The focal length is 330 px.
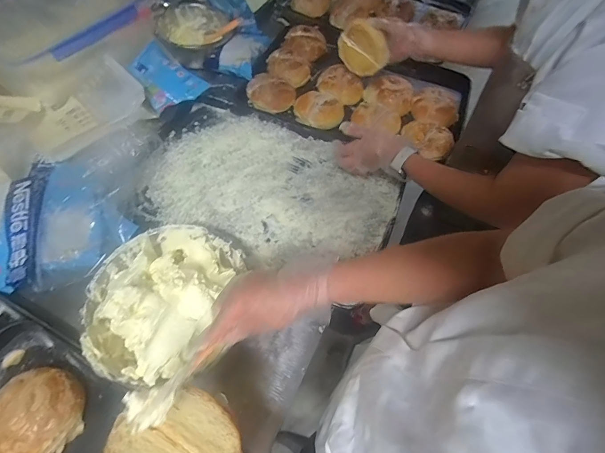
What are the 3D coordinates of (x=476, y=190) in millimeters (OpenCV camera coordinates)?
(273, -56, 520)

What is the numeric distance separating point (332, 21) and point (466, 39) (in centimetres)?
49.6

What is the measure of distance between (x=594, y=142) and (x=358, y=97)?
2.261 feet

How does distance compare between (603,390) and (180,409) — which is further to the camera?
(180,409)

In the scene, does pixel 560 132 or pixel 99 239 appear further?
pixel 99 239

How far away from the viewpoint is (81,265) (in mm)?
632

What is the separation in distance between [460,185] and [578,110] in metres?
0.186

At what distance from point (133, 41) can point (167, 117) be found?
250 mm

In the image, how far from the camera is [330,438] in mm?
341

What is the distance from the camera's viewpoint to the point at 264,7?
111.9 cm

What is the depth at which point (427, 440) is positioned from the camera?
0.257 meters

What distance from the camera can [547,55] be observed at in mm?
487

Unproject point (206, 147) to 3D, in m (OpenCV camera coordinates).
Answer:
(-0.236, -0.194, 0.813)

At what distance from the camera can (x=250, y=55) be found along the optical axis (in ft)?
3.031

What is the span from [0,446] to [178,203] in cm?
46.9

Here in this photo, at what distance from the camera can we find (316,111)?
869mm

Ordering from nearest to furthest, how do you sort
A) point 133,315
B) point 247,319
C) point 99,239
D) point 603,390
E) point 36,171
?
1. point 603,390
2. point 247,319
3. point 133,315
4. point 99,239
5. point 36,171

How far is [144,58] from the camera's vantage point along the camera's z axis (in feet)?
2.914

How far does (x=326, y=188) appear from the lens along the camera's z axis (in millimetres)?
771

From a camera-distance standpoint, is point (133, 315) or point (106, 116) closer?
point (133, 315)

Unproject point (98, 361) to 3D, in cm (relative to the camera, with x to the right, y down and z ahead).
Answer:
(-30.5, 20.3, 49.7)

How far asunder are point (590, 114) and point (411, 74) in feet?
2.569

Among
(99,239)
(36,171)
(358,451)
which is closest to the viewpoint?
(358,451)
